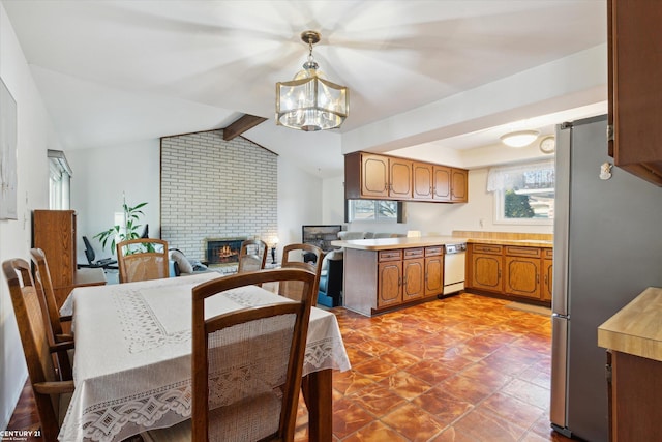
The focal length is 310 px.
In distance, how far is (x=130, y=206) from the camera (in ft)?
19.8

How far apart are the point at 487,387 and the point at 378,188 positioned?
2.47m

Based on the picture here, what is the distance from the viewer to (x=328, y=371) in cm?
143

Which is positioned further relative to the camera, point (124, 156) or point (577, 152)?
point (124, 156)

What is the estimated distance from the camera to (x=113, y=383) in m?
0.91

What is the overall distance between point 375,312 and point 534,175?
10.2 ft

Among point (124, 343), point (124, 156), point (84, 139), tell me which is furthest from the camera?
point (124, 156)

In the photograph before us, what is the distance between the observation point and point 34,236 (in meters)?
2.69

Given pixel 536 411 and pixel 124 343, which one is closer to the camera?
pixel 124 343

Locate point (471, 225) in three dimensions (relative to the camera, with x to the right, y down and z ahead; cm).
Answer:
(237, 7, 531)

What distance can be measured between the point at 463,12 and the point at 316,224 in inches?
284

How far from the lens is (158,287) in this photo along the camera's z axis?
2.09 metres

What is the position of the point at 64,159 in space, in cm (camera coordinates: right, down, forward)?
(-342, -78, 403)

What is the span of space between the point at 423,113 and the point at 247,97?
1659mm

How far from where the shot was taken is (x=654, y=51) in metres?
0.83

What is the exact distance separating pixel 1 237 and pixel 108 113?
114 inches

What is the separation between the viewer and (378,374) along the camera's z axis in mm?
2379

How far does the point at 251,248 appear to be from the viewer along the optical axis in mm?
7199

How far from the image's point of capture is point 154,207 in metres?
6.32

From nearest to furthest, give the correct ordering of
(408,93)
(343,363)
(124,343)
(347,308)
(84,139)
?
1. (124,343)
2. (343,363)
3. (408,93)
4. (347,308)
5. (84,139)

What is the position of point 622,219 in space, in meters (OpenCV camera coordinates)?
(1.42, -0.01, 1.53)

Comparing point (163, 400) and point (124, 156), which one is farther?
point (124, 156)

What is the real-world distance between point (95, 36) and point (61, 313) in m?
1.73
